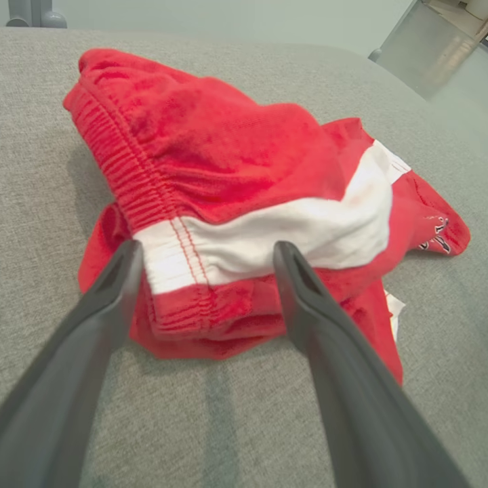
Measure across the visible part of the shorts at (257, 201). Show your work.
Real span ≈ 10.9 cm
Endpoints: (213, 359), (285, 103)
Span in pixels = √((285 - 213)² + (359 - 103)²) = 266 px
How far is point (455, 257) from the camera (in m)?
0.26
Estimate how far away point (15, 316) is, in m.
0.13
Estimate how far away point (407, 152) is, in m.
0.34
